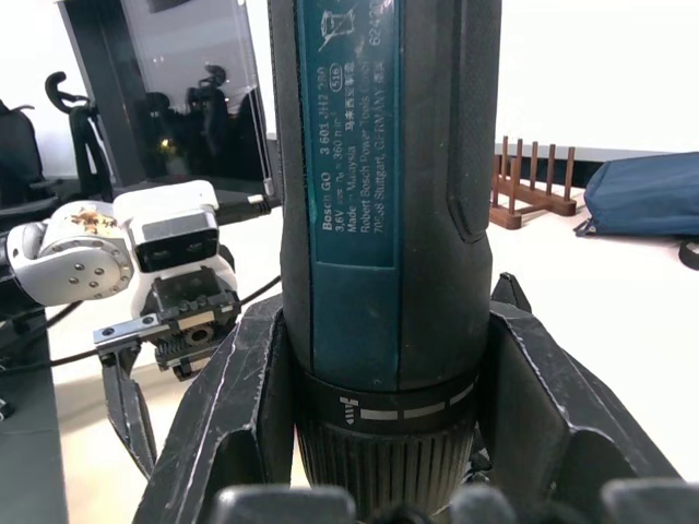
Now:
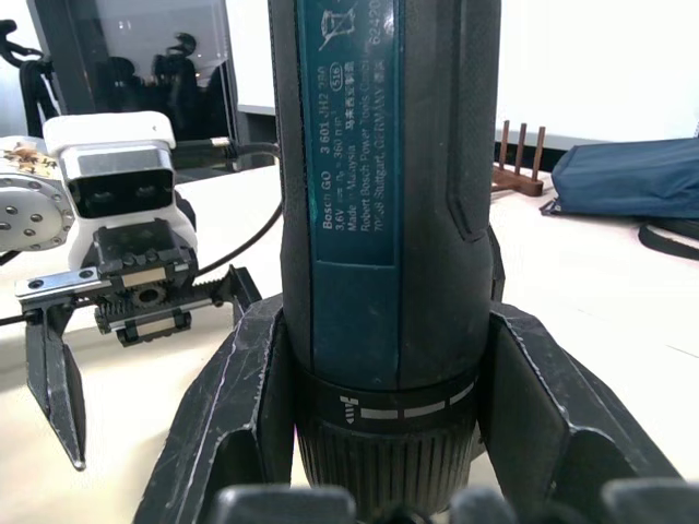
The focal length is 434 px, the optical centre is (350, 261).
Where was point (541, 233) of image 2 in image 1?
[574, 254]
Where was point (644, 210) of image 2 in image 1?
[684, 228]
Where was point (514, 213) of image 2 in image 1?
[547, 235]
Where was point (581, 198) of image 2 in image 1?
[617, 218]
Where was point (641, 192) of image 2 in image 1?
[679, 211]
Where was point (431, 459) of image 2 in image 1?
on the gripper
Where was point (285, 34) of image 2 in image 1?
on the gripper
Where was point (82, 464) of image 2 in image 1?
hidden
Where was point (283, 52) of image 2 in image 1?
on the gripper
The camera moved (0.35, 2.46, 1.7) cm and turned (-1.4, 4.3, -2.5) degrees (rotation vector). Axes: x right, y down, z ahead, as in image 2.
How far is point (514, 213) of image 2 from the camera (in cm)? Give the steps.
Same point in image 1: (547, 235)
Lens distortion: small
Corrected for the turn = (547, 235) rotated by (1.4, -4.3, 2.5) degrees = (510, 233)
Parallax in y = 233 - 213 = 20 px
Pixels from centre = 233 - 261 = -28 px
Depth = (focal length * move down - pixels from centre * move ahead) / parallax = (434 * 2.46 - (-28) * 1.7) / 20 = (1067.64 - (-47.6)) / 20 = 1115.24 / 20 = 55.8 cm
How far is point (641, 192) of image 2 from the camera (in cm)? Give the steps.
Same point in image 1: (679, 211)
Lens distortion: small
Corrected for the turn = (679, 211) rotated by (1.4, -4.3, 2.5) degrees = (633, 216)
Parallax in y = 216 - 192 = 24 px
Pixels from centre = 216 - 261 = -45 px
Depth = (focal length * move down - pixels from centre * move ahead) / parallax = (434 * 2.46 - (-45) * 1.7) / 24 = (1067.64 - (-76.5)) / 24 = 1144.14 / 24 = 47.7 cm
